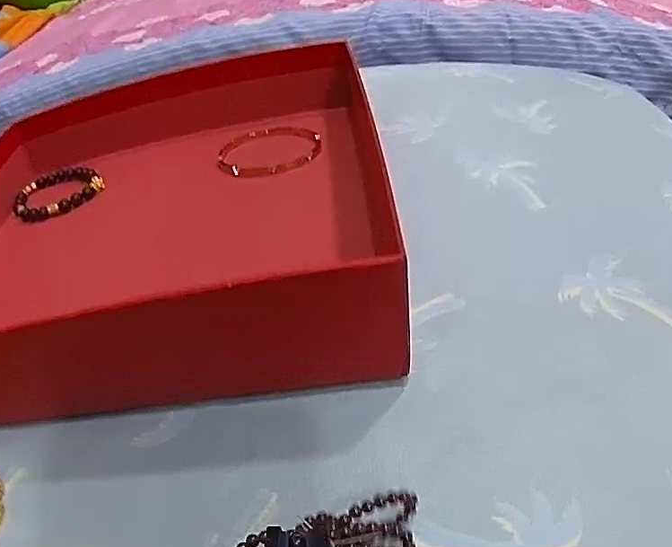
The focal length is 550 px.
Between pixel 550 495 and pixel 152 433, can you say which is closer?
pixel 550 495

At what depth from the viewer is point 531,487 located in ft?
0.48

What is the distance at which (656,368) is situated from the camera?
0.573 feet

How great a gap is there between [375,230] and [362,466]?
0.11m

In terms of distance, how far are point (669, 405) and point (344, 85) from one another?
270mm

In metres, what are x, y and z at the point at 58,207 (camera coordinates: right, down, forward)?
(-0.167, -0.048, 0.312)

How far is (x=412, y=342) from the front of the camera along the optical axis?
0.20 m

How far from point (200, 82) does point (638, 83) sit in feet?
1.20

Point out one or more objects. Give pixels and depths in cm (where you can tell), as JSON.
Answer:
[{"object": "purple bead strand", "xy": [368, 530]}, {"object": "thin gold bangle", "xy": [269, 153]}, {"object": "red tray", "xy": [152, 380], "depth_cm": 17.4}, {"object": "pale blue cloth", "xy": [610, 524], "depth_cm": 13.5}]

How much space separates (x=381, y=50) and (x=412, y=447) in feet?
1.23

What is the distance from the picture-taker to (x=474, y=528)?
14.0cm

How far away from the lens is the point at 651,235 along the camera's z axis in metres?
0.23

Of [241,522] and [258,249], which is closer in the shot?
[241,522]

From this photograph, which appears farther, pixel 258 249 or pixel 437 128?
pixel 437 128

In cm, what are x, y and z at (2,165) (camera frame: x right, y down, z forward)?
(-22.0, -8.5, 32.5)

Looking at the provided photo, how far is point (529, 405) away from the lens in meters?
0.17

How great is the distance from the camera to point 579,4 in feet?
1.56

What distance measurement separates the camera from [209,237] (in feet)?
0.86
